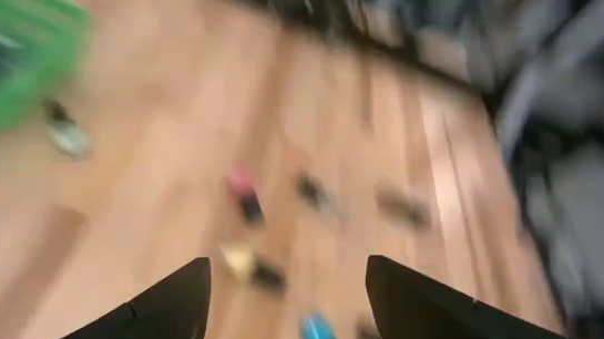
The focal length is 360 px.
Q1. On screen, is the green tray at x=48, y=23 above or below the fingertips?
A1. above

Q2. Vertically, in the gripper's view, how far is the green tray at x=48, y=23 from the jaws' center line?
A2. 10.3 cm up

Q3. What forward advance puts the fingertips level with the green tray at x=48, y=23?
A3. 30.1 cm

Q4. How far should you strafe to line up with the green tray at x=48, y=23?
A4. 22.5 cm to the left

